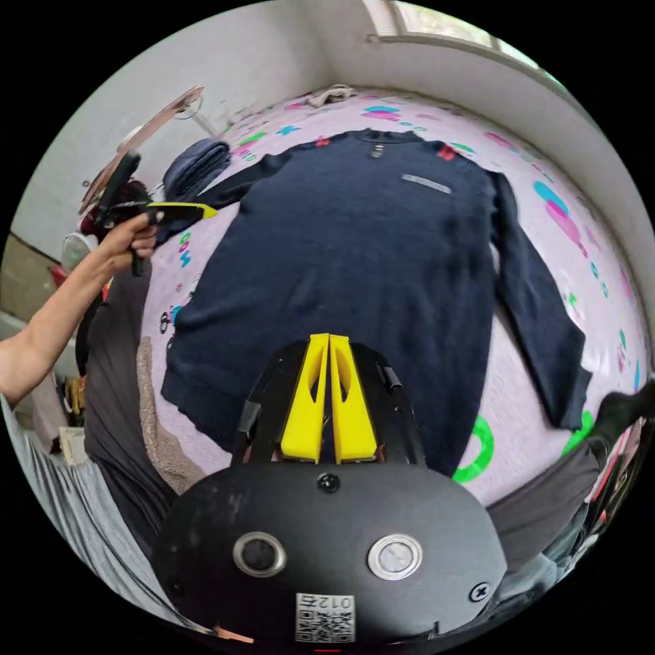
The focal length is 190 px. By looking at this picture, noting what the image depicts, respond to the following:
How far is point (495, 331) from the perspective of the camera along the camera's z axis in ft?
0.97

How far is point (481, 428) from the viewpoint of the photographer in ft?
0.85

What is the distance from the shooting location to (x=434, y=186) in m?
0.38

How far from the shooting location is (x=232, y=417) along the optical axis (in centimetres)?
36.4

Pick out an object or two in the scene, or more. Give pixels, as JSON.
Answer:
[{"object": "shirt", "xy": [368, 252]}]

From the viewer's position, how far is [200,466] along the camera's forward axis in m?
0.36

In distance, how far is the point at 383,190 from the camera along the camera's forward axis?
41.5cm
